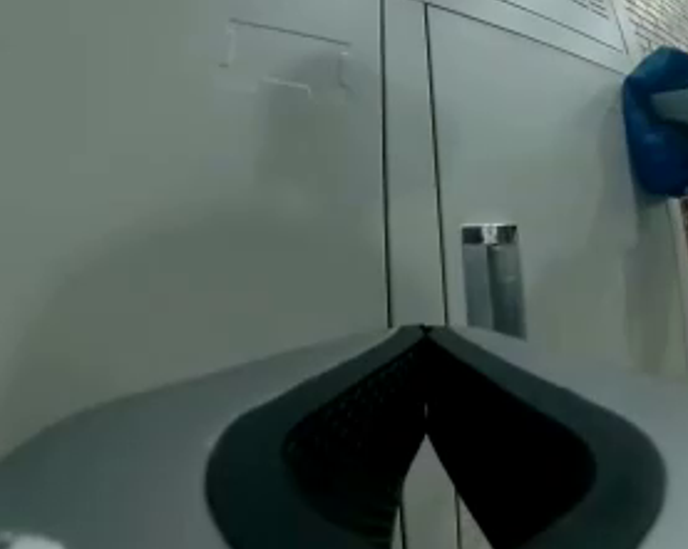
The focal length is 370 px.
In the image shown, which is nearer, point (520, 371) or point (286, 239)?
point (520, 371)

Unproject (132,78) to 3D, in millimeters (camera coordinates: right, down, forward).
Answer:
(-101, -82, 151)

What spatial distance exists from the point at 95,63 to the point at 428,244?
18.5 cm

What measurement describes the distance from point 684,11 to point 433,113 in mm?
3093

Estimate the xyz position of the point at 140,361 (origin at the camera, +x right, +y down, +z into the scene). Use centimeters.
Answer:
(-8.3, 3.8, 15.7)

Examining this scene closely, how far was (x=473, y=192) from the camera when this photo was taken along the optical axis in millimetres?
203

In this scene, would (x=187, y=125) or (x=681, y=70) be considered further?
(x=681, y=70)

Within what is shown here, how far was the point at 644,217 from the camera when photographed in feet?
0.84

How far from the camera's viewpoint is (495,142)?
0.21 m

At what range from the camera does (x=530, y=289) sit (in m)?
0.21

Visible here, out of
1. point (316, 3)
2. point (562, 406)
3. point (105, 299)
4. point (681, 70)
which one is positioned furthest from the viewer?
point (681, 70)

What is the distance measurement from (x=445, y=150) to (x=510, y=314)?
4.07 inches

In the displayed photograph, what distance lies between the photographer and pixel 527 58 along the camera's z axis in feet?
0.72

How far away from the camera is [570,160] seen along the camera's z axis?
229mm

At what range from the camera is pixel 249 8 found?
16.4cm

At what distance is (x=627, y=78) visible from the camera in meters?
0.24

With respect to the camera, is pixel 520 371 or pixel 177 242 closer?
pixel 520 371

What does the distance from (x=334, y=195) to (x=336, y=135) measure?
0.101 feet

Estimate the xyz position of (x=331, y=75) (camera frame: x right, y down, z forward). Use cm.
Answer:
(-1.0, -10.2, 17.8)

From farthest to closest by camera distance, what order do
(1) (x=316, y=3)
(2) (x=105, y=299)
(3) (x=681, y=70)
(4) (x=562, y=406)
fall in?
(3) (x=681, y=70)
(1) (x=316, y=3)
(2) (x=105, y=299)
(4) (x=562, y=406)

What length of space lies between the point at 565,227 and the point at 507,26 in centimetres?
15.8

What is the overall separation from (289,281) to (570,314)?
0.18 m

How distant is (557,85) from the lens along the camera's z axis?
22.9cm
